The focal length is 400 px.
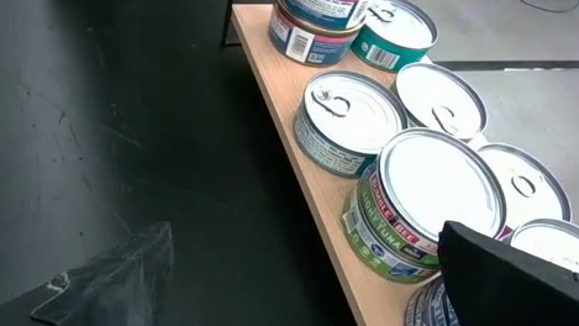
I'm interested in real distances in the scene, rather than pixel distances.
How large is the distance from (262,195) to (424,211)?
14.5 centimetres

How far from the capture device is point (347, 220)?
27.8cm

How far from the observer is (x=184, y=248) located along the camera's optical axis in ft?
0.956

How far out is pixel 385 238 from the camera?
0.804 ft

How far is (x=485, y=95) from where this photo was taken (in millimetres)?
1977

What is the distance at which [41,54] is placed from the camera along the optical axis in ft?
1.178

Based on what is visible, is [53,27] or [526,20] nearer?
[53,27]

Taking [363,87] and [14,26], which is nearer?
[363,87]

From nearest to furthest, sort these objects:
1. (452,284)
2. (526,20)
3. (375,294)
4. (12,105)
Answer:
(452,284) → (375,294) → (12,105) → (526,20)

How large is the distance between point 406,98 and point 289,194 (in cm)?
12.6

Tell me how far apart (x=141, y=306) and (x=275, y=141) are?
29.4cm

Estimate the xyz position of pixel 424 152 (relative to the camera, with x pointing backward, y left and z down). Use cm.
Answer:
(-25.8, -8.5, -0.7)

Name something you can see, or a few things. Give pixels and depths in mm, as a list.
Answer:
- shelf (322, 214): 290 mm

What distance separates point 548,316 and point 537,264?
0.040 ft

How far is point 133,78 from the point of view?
372mm

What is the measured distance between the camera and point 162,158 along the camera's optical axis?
0.329m

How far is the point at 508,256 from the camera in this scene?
0.083 m

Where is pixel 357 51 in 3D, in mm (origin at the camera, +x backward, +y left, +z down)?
(-396, -66, -108)
